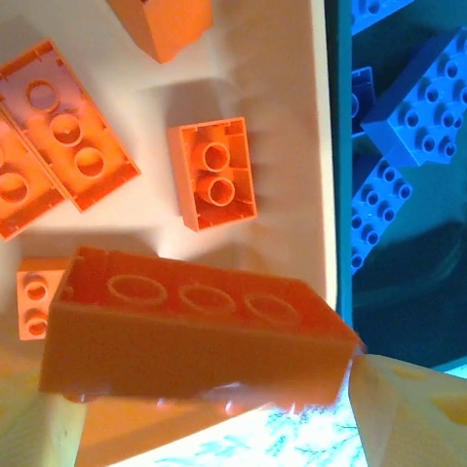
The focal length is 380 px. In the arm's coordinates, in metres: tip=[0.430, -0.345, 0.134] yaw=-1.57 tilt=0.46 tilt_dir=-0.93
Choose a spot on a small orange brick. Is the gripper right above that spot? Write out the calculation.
Small orange brick: pixel (35, 294)
Spot straight below the gripper: (218, 373)
Gap right in the image: about -0.047 m
Gap up in the image: about -0.002 m
Image right, in the arm's axes = (cos(yaw), sin(yaw)) = (cos(-1.57), sin(-1.57)) = (0.001, -1.000)
Image up, in the arm's axes = (-sin(yaw), cos(yaw)) = (1.000, 0.001)
Move = gap right * image right + gap up * image up = -0.047 * (0.001, -1.000) + (-0.002) * (1.000, 0.001) = (-0.002, 0.047) m
New position = tip + move = (0.430, -0.345) + (-0.002, 0.047) = (0.428, -0.298) m
Distance to move = sqrt((-0.002)^2 + 0.047^2) = 0.047 m
Lined up (within 0.02 m)? 0.047 >= 0.02, so no
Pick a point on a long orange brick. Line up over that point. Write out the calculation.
Long orange brick: pixel (188, 336)
Spot straight below the gripper: (218, 373)
Gap right in the image: about -0.013 m
Gap up in the image: about 0.021 m
Image right, in the arm's axes = (cos(yaw), sin(yaw)) = (cos(-1.57), sin(-1.57)) = (0.001, -1.000)
Image up, in the arm's axes = (-sin(yaw), cos(yaw)) = (1.000, 0.001)
Move = gap right * image right + gap up * image up = -0.013 * (0.001, -1.000) + 0.021 * (1.000, 0.001) = (0.021, 0.013) m
New position = tip + move = (0.430, -0.345) + (0.021, 0.013) = (0.451, -0.332) m
Distance to move = sqrt(0.021^2 + 0.013^2) = 0.025 m
Lined up to begin with (within 0.02 m)? 0.025 >= 0.02, so no
